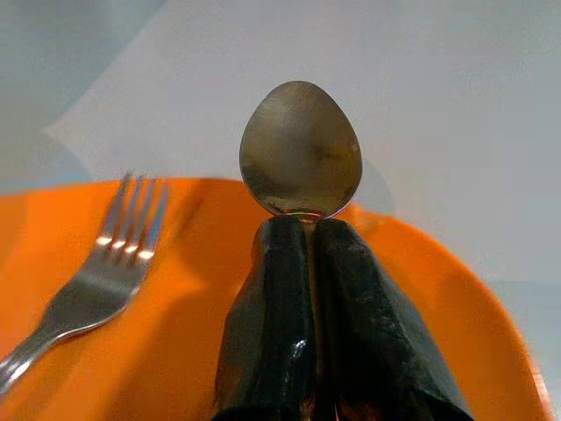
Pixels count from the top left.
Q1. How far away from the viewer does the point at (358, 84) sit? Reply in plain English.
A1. Looks like 9.2 inches.

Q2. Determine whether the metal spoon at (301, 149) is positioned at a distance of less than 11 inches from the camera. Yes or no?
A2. yes

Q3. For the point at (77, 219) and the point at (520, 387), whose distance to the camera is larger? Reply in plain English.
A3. Farther: the point at (77, 219)

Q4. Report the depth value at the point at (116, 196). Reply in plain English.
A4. Maybe 5.7 inches.

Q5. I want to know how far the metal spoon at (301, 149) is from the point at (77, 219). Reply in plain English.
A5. Straight line: 3.7 inches.

